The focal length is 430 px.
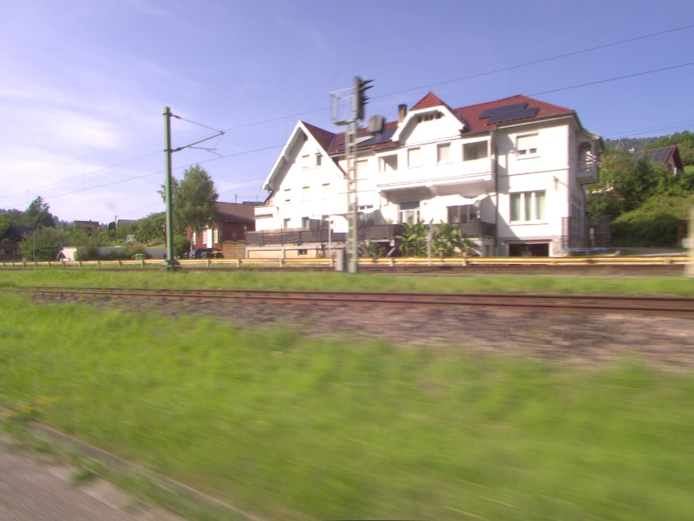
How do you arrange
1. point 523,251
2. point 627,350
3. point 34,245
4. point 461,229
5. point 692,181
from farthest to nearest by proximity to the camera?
point 34,245 > point 692,181 > point 523,251 > point 461,229 > point 627,350

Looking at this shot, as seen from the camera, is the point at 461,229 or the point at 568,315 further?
the point at 461,229

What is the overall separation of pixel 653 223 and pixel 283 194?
33101 mm

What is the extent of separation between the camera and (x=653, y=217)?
1434 inches

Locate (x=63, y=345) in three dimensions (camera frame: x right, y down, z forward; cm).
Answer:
(-447, 130, 701)

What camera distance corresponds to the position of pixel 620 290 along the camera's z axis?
27.3ft

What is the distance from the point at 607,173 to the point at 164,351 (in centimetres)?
4276

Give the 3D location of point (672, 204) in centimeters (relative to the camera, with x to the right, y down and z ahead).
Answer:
(2927, -485, 3655)

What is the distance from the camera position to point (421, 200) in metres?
31.6

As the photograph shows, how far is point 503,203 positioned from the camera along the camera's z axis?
28.0 m

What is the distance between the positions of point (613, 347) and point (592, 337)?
29 centimetres

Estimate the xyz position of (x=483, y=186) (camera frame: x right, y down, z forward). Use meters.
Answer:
(9.42, -4.92, 28.80)

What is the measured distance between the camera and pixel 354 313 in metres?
7.31

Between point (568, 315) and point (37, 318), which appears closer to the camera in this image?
point (568, 315)

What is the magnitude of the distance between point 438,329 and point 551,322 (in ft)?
5.02

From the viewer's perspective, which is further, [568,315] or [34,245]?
[34,245]

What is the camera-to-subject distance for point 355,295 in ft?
32.2

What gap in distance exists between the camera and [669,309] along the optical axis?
6.47 metres

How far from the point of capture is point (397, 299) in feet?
30.0

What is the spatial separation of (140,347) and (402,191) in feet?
89.1

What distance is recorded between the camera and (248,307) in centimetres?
872

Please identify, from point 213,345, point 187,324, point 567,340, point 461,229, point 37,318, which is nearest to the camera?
point 567,340

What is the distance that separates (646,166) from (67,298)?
4595 centimetres
